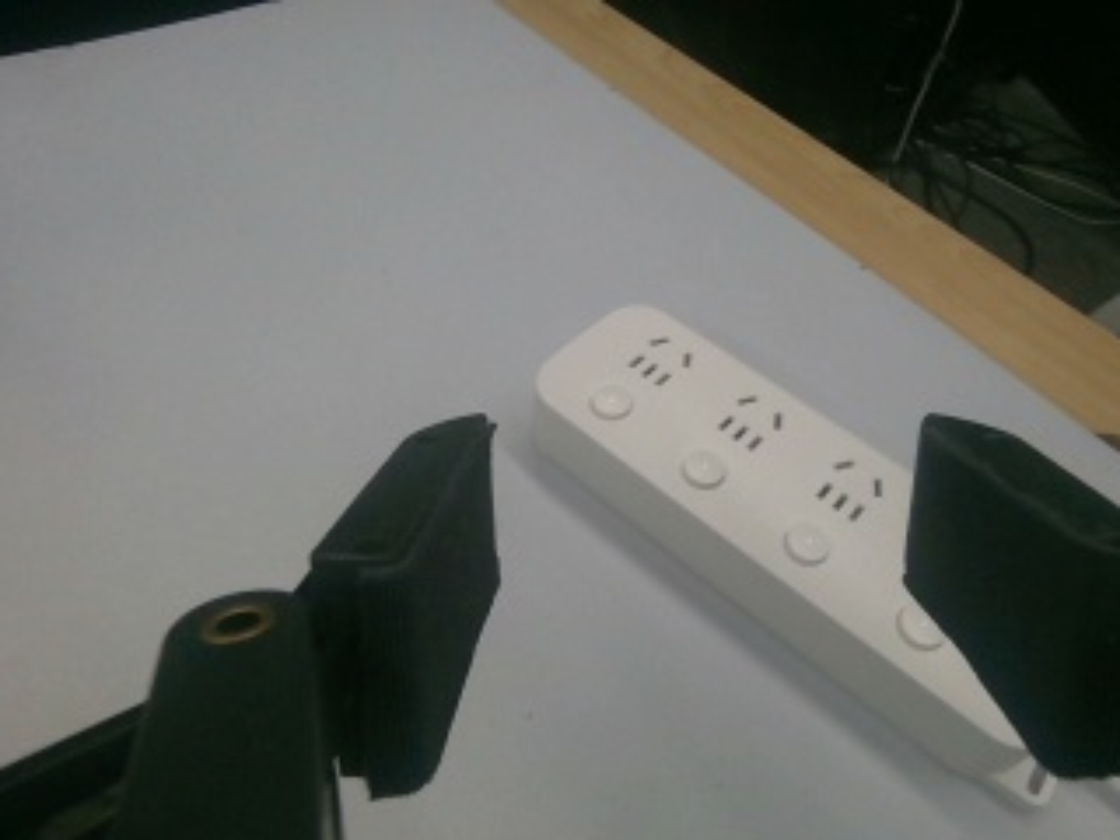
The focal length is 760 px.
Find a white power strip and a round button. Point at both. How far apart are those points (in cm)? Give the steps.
White power strip: pixel (771, 498), depth ≈ 25.4 cm
Round button: pixel (806, 544), depth ≈ 24.3 cm
Gap in the image plane ≈ 1.6 cm
Depth gap = 25.4 - 24.3 = 1.1 cm
Straight-line distance = sqrt(gap in the image plane^2 + depth gap^2) = sqrt(1.6^2 + 1.1^2) = 1.9 cm
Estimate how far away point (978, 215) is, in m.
1.527
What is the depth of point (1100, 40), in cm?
148.3
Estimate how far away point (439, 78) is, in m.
0.452
